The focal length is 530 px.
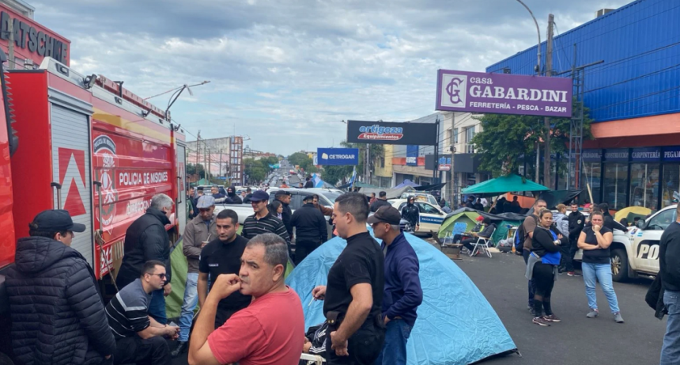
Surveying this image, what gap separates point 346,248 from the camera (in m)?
3.61

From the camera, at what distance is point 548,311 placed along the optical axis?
7781mm

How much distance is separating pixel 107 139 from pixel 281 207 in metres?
3.82

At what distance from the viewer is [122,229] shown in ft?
20.3

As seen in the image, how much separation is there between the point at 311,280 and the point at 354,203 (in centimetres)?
343

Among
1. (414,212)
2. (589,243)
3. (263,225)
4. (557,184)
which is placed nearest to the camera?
(263,225)

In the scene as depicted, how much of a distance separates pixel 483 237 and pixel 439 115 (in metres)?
28.1

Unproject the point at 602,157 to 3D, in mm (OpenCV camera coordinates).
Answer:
(10461, -1010, 21141)

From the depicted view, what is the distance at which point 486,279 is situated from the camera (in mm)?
11352

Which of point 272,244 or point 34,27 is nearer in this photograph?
point 272,244

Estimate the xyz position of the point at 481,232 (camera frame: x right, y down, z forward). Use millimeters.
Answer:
(4019, 1411, 15000)

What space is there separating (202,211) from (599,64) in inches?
713

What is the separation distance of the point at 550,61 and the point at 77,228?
17659mm

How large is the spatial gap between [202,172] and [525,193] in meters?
44.7

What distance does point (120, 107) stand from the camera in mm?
6453

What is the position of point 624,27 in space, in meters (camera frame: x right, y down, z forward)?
(9.89, -5.39, 18.42)

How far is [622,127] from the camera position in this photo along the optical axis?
60.1 ft

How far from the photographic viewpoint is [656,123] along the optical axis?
1673cm

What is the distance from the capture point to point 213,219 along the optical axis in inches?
266

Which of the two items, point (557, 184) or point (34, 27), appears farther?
point (557, 184)

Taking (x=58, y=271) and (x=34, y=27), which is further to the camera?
(x=34, y=27)

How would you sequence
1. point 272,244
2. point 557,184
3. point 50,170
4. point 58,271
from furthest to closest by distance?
1. point 557,184
2. point 50,170
3. point 58,271
4. point 272,244

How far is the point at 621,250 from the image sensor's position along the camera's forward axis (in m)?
10.9
